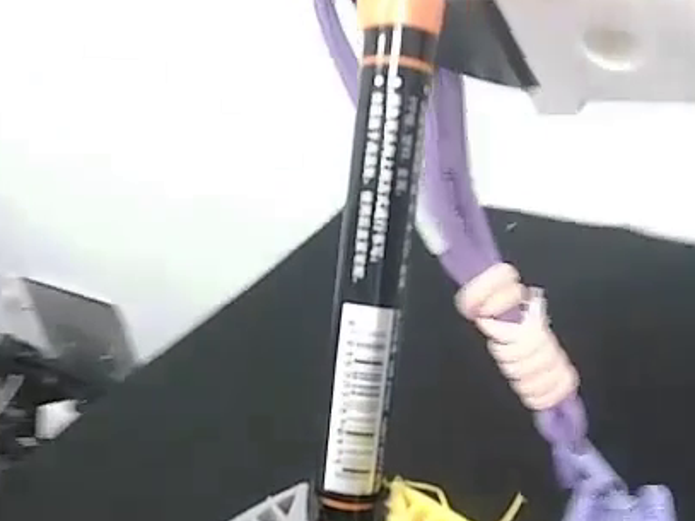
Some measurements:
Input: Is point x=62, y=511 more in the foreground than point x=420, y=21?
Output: No.
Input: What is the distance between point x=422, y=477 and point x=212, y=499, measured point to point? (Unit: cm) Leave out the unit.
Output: 14.1
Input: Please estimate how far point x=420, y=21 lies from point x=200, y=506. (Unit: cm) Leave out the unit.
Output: 46.3
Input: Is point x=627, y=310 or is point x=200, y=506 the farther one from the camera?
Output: point x=627, y=310
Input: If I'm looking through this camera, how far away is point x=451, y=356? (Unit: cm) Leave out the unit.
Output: 57.3
